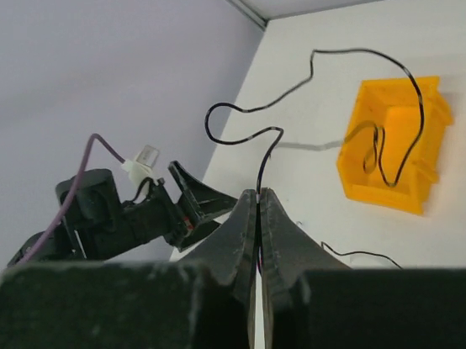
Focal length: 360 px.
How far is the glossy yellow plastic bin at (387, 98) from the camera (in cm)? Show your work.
Real span ≈ 17.8 cm
Edges: (379, 203), (409, 81)
Span in pixels = √((409 - 379)² + (203 - 81)²) = 126 px
Distance = focal length × real span / span in pixels = 360 × 17.8 / 126 = 50.9 cm
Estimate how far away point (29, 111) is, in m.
0.693
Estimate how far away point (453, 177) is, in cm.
49.6
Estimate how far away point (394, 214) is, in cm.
53.6
